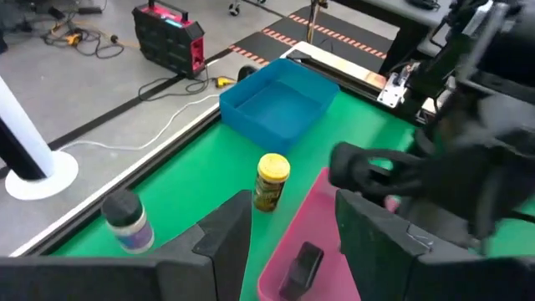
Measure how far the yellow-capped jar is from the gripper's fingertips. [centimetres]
31.3
